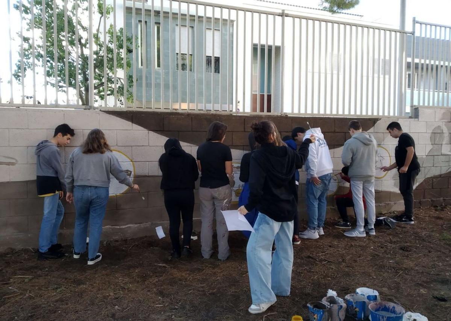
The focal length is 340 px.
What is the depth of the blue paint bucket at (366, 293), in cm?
320.3
